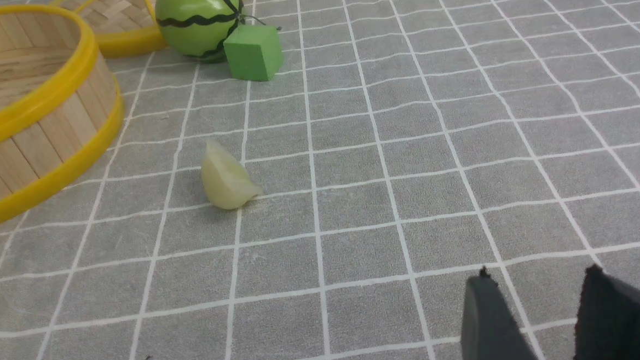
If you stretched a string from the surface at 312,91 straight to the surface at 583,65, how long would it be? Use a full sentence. The surface at 583,65 lies at a distance from the surface at 312,91 of about 21.5 cm.
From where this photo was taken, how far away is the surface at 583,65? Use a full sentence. Looking through the camera, the surface at 583,65 is about 38.8 cm away.
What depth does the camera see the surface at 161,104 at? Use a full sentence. The distance between the camera and the surface at 161,104 comes out to 43.1 cm.
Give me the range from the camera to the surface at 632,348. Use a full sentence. The distance from the camera to the surface at 632,348 is 9.5 cm.
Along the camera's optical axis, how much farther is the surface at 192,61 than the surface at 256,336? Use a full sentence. In this image, the surface at 192,61 is behind the surface at 256,336 by roughly 22.6 cm.
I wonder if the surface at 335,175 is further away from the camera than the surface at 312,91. No
